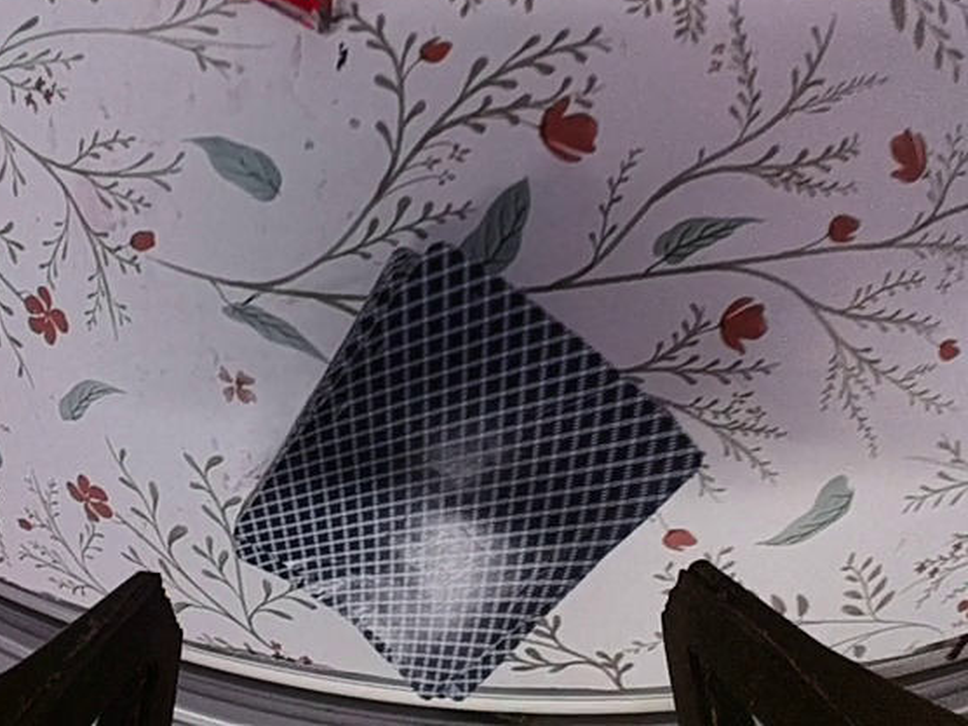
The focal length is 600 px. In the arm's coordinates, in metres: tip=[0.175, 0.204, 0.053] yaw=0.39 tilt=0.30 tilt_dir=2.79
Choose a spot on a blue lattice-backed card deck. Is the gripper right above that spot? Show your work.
Blue lattice-backed card deck: at (470, 457)
Where the gripper would land: (442, 546)
Gap right in the picture ~ 0.005 m
Gap up in the picture ~ 0.021 m
Picture right, in the arm's axes = (cos(yaw), sin(yaw)) = (cos(0.39), sin(0.39)) = (0.925, 0.380)
Picture up, in the arm's axes = (-sin(yaw), cos(yaw)) = (-0.380, 0.925)
Move = gap right * picture right + gap up * picture up = 0.005 * (0.925, 0.380) + 0.021 * (-0.380, 0.925) = (-0.003, 0.021) m
Goal = tip + move = (0.175, 0.204) + (-0.003, 0.021) = (0.172, 0.225) m
Distance to move = sqrt((-0.003)**2 + 0.021**2) = 0.021 m
Lined up (within 0.02 m)? 0.021 >= 0.02, so no
